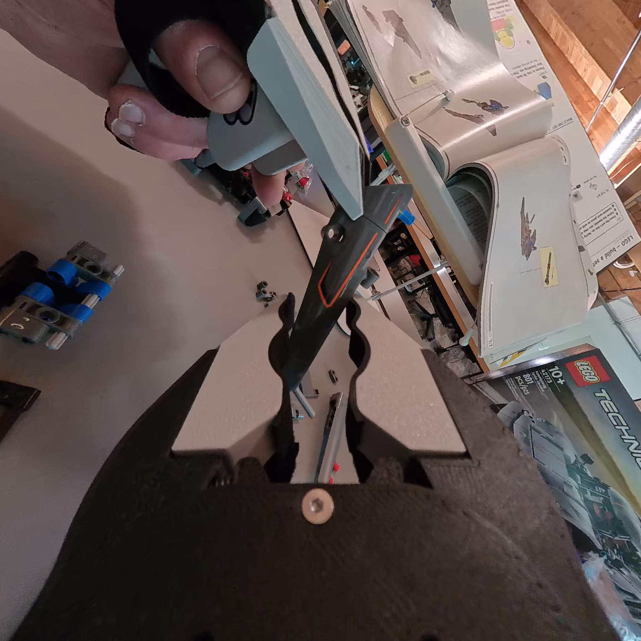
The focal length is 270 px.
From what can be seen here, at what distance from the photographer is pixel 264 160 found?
0.15m

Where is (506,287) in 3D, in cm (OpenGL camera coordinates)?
(21.6, 3.8, -31.3)

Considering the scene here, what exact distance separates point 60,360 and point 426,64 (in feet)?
1.54

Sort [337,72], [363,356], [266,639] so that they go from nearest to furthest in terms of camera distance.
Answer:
[266,639] < [363,356] < [337,72]

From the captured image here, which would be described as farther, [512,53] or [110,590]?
[512,53]

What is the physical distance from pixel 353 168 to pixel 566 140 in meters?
0.48

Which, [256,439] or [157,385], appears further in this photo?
[157,385]

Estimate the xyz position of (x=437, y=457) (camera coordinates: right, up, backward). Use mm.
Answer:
(27, -32, -62)

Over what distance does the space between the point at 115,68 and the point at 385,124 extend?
28.4 centimetres

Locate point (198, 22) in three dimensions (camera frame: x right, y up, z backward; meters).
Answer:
(-0.040, 0.098, -0.089)

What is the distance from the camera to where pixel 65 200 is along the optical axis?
16.1 centimetres

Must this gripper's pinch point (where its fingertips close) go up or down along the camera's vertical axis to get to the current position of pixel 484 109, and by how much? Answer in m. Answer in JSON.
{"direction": "up", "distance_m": 0.244}

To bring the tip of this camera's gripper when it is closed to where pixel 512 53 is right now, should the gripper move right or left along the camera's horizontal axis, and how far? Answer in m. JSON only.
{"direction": "right", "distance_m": 0.269}

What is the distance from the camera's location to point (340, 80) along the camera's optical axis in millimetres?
119

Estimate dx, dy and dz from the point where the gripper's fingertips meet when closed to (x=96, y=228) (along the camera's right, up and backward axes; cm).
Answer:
(-14.0, 4.3, -1.5)

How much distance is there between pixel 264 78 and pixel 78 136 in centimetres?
18.1

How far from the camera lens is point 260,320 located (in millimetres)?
108

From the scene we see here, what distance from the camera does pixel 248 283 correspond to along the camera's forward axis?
254 millimetres

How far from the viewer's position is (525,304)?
1.080 ft

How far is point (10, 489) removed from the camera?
0.10 metres

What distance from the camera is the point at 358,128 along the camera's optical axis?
12.1cm

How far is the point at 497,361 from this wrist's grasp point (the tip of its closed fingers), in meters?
0.29

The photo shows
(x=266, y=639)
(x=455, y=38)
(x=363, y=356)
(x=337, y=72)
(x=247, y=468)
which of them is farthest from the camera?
(x=455, y=38)

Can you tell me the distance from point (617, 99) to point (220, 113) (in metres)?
5.47

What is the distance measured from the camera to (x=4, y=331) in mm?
103

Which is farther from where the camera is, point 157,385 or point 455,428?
point 157,385

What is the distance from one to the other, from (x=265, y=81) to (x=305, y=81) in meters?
0.01
